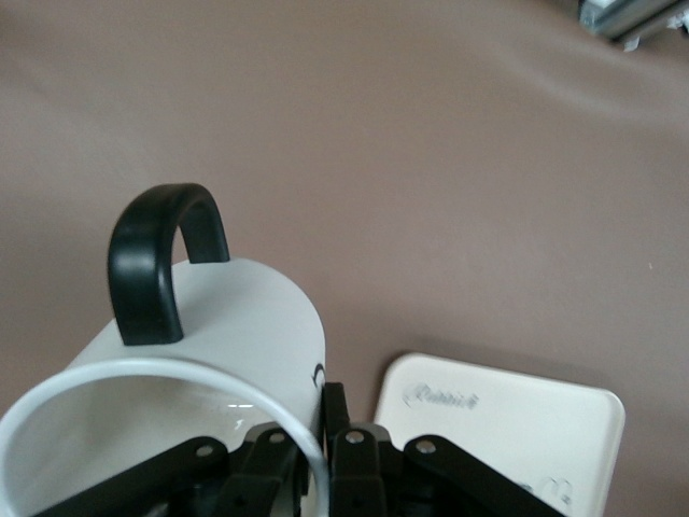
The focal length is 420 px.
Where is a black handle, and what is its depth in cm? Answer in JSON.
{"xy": [140, 255], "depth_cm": 10.2}
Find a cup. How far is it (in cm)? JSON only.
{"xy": [149, 387], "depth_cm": 18.2}
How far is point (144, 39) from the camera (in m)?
0.411
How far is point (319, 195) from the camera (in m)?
0.446
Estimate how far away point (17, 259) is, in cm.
40.2
